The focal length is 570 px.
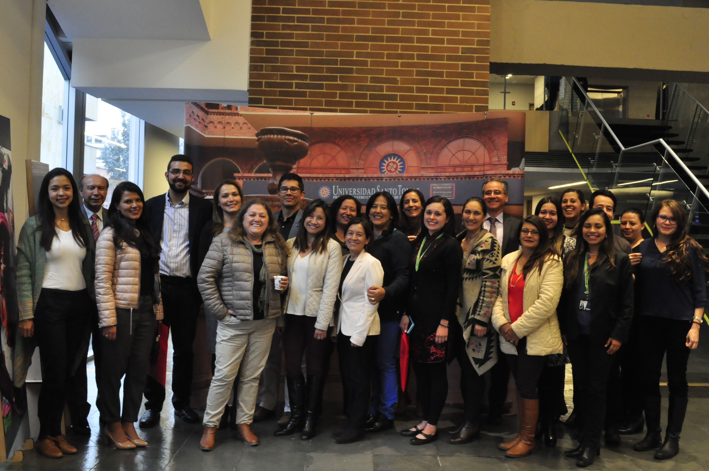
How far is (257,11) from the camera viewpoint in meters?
5.41

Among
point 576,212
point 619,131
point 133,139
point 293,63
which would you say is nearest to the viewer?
point 576,212

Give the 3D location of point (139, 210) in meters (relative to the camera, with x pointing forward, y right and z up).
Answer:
(3.54, -1.33, 0.15)

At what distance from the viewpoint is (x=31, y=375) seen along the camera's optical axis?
364 cm

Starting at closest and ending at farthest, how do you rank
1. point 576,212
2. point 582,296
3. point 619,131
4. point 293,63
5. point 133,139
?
1. point 582,296
2. point 576,212
3. point 293,63
4. point 133,139
5. point 619,131

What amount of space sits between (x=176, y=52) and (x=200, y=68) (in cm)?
26

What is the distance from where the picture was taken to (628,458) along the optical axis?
347cm

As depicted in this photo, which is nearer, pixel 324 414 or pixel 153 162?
pixel 324 414

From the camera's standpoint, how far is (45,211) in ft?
10.8

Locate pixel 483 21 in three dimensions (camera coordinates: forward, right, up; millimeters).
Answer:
(5529, 1267, 2109)

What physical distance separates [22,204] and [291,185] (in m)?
2.17

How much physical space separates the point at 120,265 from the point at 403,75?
3281mm

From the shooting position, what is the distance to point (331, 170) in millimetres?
4815

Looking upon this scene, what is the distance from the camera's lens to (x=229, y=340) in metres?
3.52

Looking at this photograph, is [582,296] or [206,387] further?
[206,387]

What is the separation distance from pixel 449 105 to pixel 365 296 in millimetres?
2652

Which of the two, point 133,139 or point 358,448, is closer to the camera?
point 358,448

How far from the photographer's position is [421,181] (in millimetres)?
4757

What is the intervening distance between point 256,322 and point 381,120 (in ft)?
7.25

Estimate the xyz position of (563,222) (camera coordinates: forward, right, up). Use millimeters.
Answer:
(3797, 1411, 85)

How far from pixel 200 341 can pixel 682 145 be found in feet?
30.5

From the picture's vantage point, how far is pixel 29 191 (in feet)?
11.3

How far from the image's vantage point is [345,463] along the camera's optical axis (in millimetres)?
3309
